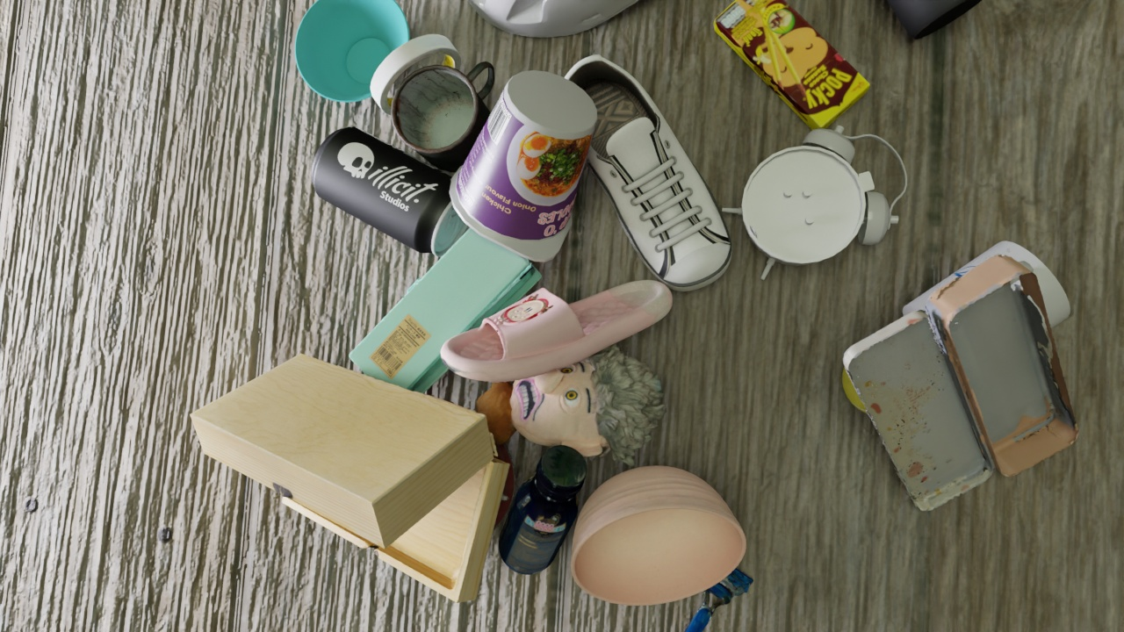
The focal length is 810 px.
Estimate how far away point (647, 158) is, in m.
0.700
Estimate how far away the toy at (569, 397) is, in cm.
72.7
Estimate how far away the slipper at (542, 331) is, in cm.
72.5
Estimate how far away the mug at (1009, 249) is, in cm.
67.6
